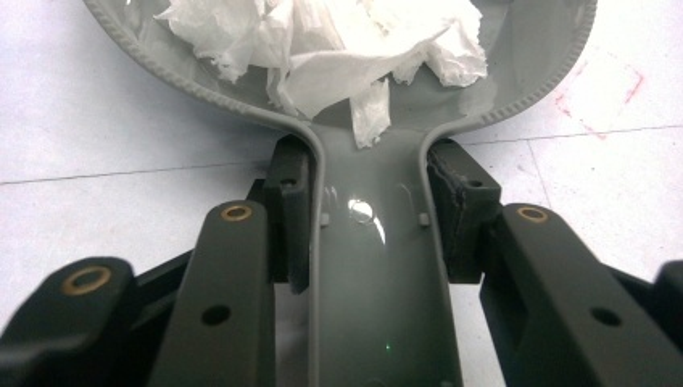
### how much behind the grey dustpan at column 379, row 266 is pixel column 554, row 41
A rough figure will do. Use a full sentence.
The depth of pixel column 554, row 41 exceeds that of the grey dustpan at column 379, row 266 by 3 centimeters.

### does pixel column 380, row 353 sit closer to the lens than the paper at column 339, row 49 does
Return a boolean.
True

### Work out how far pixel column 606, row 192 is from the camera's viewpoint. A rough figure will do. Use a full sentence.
From where the picture was taken, pixel column 606, row 192 is about 13 centimeters away.

